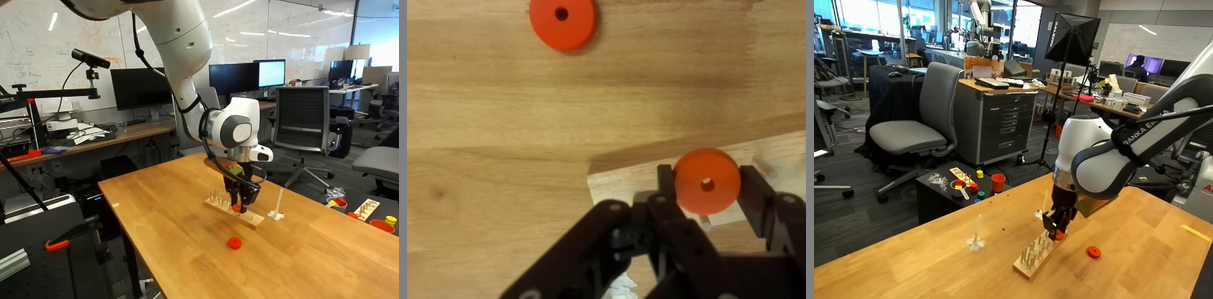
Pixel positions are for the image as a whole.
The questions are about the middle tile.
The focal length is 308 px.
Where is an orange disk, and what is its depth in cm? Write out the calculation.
Position in the image: (707, 197)
Edges: (681, 157), (730, 206)
Span in the image = sqrt((730 - 681)^2 + (206 - 157)^2) = 69 px
Actual span ≈ 3.6 cm
Distance = focal length * actual span / span in the image = 308 * 3.6 / 69 = 16.1 cm
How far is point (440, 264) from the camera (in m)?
0.22
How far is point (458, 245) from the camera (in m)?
0.22
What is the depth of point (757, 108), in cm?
19.4
